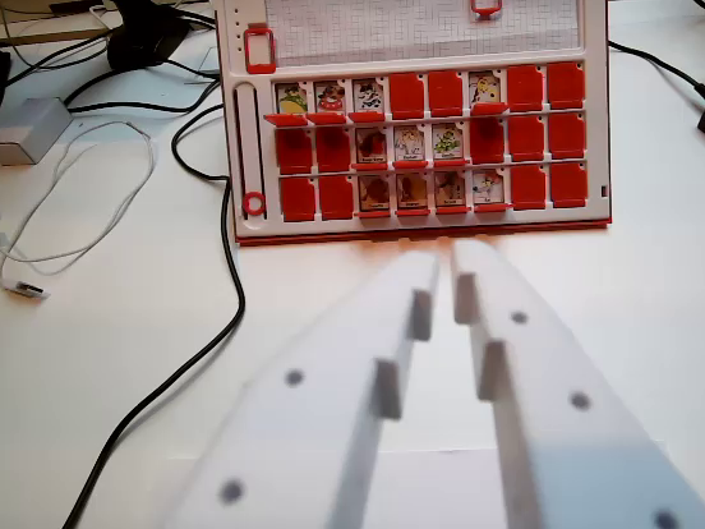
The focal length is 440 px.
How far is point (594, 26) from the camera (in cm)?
34.3
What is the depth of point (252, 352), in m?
0.311
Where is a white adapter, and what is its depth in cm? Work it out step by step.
Position in the image: (26, 129)
Edge pixels: (0, 163), (59, 98)
Apparent size = sqrt((59 - 0)**2 + (163 - 98)**2) = 88 px
Real size ~ 9.0 cm
Distance = focal length * real size / apparent size = 440 * 9.0 / 88 = 45.0 cm
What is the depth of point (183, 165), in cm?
44.3
